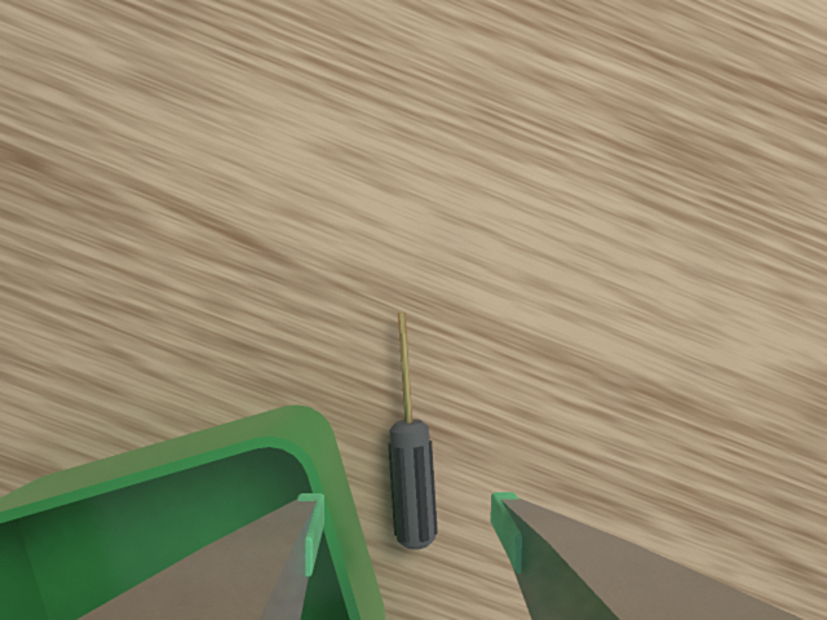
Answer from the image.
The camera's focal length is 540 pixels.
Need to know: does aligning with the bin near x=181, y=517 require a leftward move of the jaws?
Yes.
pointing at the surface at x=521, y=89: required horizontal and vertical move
Right 63 mm and up 169 mm.
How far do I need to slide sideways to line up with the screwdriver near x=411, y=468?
Right 6 mm.
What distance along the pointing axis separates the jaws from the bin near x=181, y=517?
Around 108 mm.
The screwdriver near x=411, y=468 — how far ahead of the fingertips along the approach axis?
Around 90 mm.
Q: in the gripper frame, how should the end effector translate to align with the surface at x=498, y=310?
Right 52 mm and up 57 mm.
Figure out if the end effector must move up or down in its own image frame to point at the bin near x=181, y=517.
Down.
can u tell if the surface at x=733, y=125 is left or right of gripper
Right.
